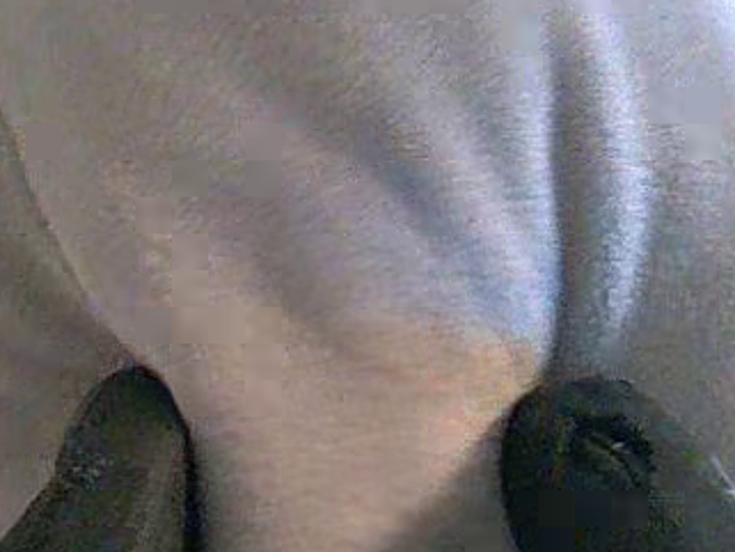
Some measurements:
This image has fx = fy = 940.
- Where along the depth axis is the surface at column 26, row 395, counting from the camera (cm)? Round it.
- 10 centimetres
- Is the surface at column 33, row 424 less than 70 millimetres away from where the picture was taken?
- no
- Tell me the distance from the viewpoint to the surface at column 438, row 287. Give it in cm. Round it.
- 9 centimetres
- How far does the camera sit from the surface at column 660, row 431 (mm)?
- 83 millimetres
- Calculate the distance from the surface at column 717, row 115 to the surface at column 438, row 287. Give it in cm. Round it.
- 4 centimetres
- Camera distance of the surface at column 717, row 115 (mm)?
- 100 millimetres
